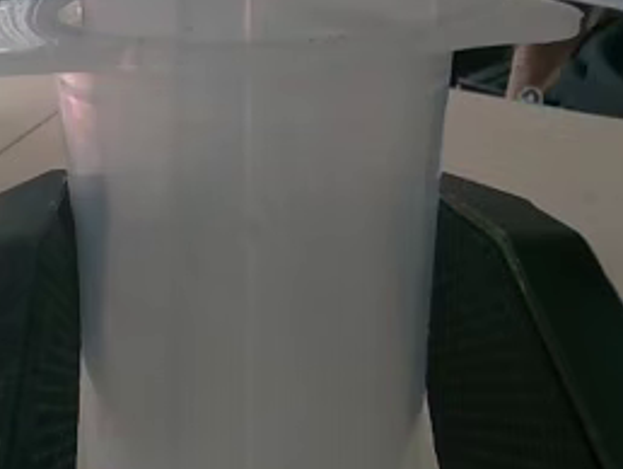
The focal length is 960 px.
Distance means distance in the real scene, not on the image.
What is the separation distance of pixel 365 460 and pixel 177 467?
0.018 m

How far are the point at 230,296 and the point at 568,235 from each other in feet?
0.093

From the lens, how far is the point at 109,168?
84mm

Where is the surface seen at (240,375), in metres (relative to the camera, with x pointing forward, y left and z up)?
(0.088, 0.007, -0.013)

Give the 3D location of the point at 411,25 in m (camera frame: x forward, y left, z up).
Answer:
(0.082, -0.008, 0.018)

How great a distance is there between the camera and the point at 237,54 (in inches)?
3.04

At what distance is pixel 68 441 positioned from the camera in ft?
0.275

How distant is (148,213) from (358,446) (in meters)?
0.030

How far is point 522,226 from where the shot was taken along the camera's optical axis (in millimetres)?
83

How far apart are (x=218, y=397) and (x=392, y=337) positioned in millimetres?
17

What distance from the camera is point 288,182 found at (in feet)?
0.267

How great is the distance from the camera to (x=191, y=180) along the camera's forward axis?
81mm

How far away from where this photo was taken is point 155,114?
80mm

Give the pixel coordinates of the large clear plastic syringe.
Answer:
(252,291)

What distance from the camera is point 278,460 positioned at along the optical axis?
0.303 feet
